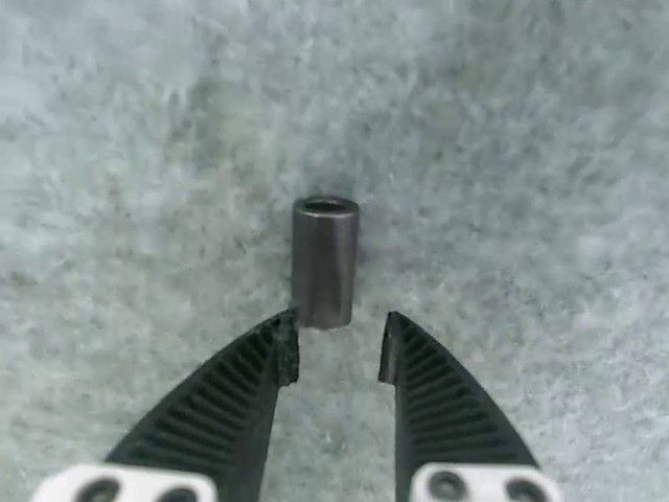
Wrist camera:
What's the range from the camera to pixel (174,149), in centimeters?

13.2 centimeters

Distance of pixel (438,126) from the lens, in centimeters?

13.0 centimeters

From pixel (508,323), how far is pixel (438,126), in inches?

2.6 inches

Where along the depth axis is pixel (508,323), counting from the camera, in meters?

0.150 meters

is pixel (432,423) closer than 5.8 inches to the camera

yep

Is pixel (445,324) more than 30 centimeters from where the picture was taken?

nope

